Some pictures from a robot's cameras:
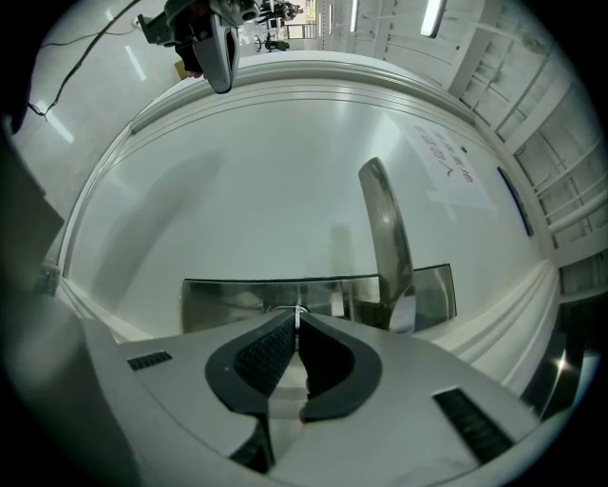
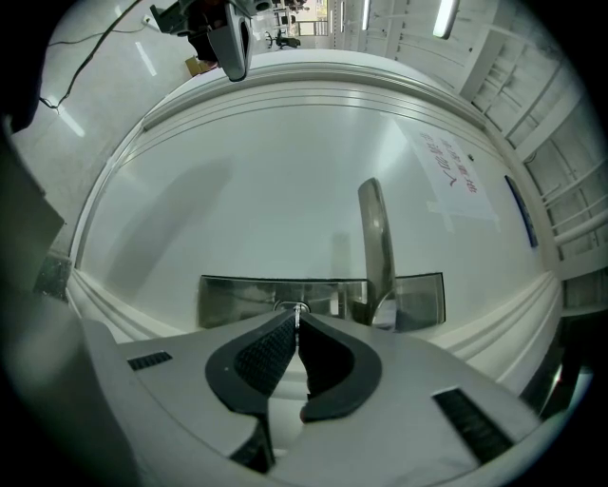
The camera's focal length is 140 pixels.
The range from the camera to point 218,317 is 5.9 inches.
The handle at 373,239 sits 4.5 inches from the camera.
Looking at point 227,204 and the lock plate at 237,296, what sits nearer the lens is the lock plate at 237,296.
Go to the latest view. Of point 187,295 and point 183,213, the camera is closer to point 187,295.
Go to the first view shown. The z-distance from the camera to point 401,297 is 3.1 inches.
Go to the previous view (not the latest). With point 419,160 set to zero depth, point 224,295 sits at -2.9 inches.
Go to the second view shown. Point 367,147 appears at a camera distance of 9.4 inches.
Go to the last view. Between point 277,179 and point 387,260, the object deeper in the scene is point 277,179.
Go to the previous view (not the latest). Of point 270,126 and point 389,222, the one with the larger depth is point 270,126.
